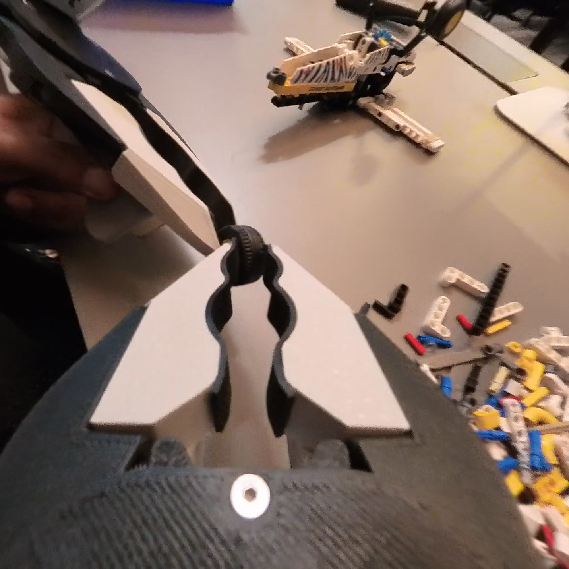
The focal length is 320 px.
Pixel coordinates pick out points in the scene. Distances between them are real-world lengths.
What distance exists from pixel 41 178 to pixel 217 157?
0.149 metres

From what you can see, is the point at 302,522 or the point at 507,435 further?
the point at 507,435

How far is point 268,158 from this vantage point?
28.9 cm

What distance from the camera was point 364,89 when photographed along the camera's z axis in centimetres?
35.2

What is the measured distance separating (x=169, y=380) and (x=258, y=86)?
36.3cm

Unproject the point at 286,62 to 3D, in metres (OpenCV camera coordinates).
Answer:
(0.000, -0.193, 0.273)

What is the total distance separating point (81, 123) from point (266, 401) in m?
0.162

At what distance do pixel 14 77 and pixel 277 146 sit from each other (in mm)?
214

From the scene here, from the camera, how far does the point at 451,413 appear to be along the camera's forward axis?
71 mm

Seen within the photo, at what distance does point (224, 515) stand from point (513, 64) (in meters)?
0.709

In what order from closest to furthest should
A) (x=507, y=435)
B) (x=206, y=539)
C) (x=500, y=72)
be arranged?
(x=206, y=539) < (x=507, y=435) < (x=500, y=72)

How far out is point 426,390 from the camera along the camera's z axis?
7.5 cm

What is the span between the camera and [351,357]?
0.268 feet

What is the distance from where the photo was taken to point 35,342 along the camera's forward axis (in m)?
0.170

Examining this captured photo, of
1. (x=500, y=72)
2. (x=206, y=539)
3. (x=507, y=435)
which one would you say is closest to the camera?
(x=206, y=539)

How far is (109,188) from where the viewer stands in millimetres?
150

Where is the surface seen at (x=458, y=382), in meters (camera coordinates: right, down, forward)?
(0.109, 0.062, 0.219)

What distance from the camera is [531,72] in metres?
0.525

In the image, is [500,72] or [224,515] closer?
[224,515]

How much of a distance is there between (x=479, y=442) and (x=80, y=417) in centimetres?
7.9

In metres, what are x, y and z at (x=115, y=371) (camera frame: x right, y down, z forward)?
(-0.040, 0.020, 0.071)

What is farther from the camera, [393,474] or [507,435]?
[507,435]

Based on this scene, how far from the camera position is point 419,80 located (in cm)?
43.2
